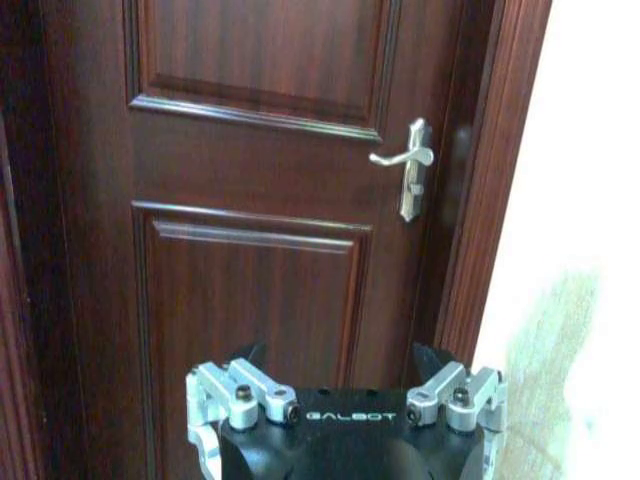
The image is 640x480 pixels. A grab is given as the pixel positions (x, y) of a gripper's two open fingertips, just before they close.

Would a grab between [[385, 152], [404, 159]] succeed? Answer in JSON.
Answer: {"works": false, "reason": "finger_hits_object"}

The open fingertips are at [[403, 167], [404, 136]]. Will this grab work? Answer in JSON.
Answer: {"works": true}

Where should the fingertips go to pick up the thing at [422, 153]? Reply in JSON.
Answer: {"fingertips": [[395, 168], [396, 143]]}

